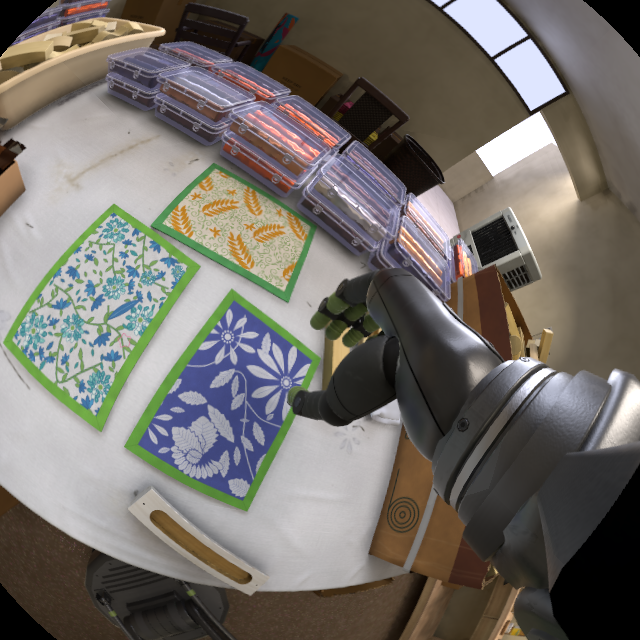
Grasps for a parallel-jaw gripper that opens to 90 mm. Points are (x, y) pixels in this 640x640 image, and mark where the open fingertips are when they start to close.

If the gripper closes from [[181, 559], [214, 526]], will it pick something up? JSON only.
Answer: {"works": true}

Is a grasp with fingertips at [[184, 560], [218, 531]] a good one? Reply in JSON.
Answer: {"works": true}

